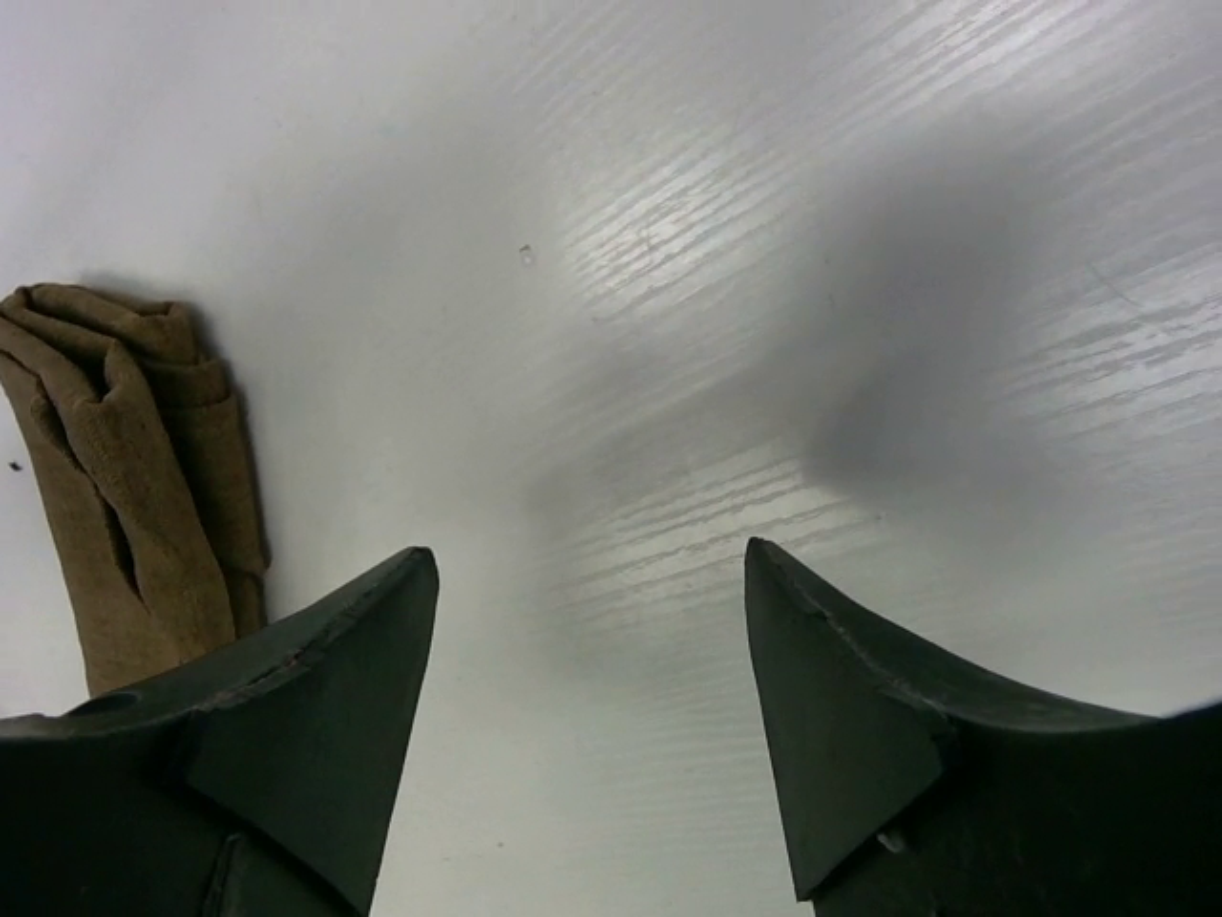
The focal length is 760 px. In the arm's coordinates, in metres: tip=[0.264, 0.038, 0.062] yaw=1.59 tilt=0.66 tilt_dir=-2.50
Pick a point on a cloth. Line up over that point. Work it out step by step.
Cloth: at (128, 419)
Going straight down, the gripper lands at: (661, 490)
Gap right in the picture ~ -0.143 m
Gap up in the picture ~ 0.012 m
Picture right, in the arm's axes = (cos(yaw), sin(yaw)) = (cos(1.59), sin(1.59)) = (-0.019, 1.000)
Picture up, in the arm's axes = (-sin(yaw), cos(yaw)) = (-1.000, -0.019)
Move = gap right * picture right + gap up * picture up = -0.143 * (-0.019, 1.000) + 0.012 * (-1.000, -0.019) = (-0.009, -0.143) m
Goal = tip + move = (0.264, 0.038) + (-0.009, -0.143) = (0.255, -0.105) m
Length of the move = sqrt((-0.009)**2 + (-0.143)**2) = 0.143 m
Already lined up (within 0.02 m)? 0.143 >= 0.02, so no
